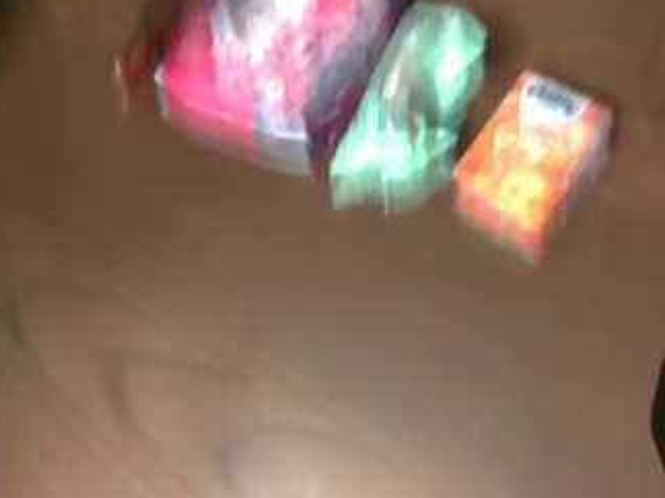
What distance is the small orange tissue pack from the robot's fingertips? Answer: 11.5 in
